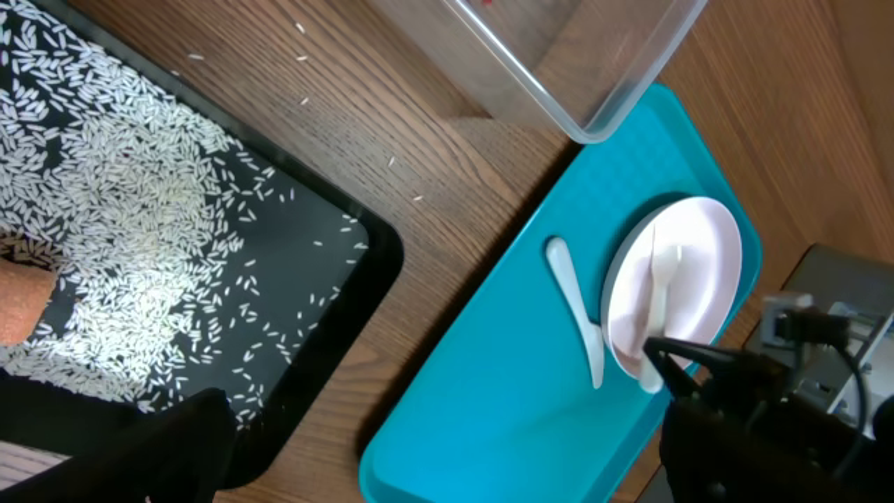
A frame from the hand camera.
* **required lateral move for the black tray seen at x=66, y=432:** Left.
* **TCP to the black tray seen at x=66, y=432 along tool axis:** 3.8 inches.
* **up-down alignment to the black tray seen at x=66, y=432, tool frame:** Down 4.4 inches.
